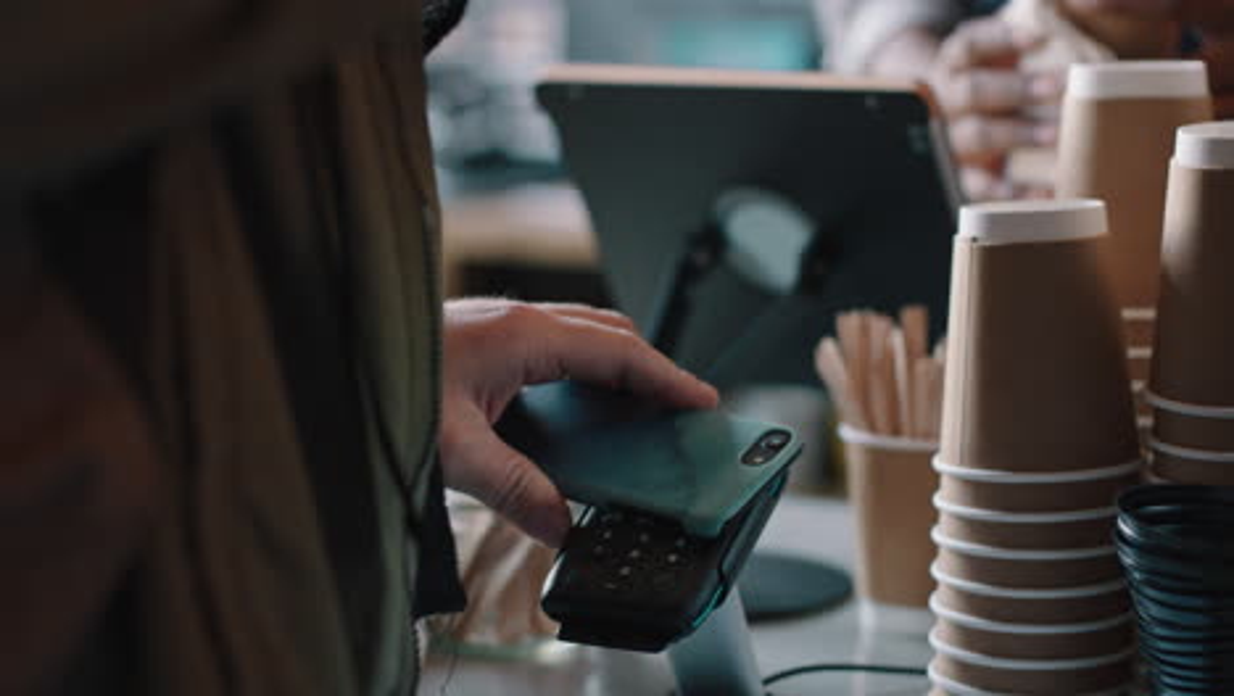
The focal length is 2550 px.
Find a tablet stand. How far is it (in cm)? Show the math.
Pixel: (668, 336)
Edge pixels: (689, 235), (805, 610)
Span in pixels = √((805 - 689)² + (610 - 235)²) = 393 px
Physical span ≈ 22.9 cm
Distance from the camera = focal length · physical span / span in pixels = 2550 · 22.9 / 393 = 148.6 cm
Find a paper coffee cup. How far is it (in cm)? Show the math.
Pixel: (1034, 344)
Edge pixels: (1027, 204), (1040, 470)
Span in pixels = √((1040 - 1027)² + (470 - 204)²) = 266 px
Physical span ≈ 11.0 cm
Distance from the camera = focal length · physical span / span in pixels = 2550 · 11.0 / 266 = 105.5 cm
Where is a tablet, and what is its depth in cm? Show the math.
Pixel: (755, 156)
Edge pixels: (565, 156), (950, 251)
Span in pixels = √((950 - 565)² + (251 - 156)²) = 397 px
Physical span ≈ 22.8 cm
Distance from the camera = focal length · physical span / span in pixels = 2550 · 22.8 / 397 = 146.4 cm
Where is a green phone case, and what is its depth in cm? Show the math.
Pixel: (644, 454)
Edge pixels: (502, 423), (768, 481)
Span in pixels = √((768 - 502)² + (481 - 423)²) = 272 px
Physical span ≈ 11.6 cm
Distance from the camera = focal length · physical span / span in pixels = 2550 · 11.6 / 272 = 108.8 cm
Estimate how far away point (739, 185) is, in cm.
147.2
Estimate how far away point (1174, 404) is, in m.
1.05
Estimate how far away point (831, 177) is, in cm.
143.4
